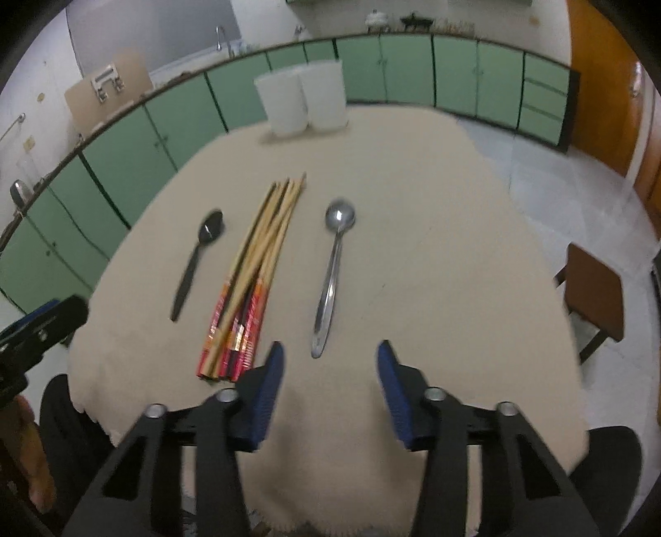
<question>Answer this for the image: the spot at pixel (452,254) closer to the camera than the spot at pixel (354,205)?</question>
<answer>Yes.</answer>
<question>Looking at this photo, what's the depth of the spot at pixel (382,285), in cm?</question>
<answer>19.1</answer>
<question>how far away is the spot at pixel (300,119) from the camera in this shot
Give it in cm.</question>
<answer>38.8</answer>
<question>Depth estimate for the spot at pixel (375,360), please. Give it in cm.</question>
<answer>15.8</answer>
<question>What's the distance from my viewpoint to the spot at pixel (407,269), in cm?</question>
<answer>19.5</answer>
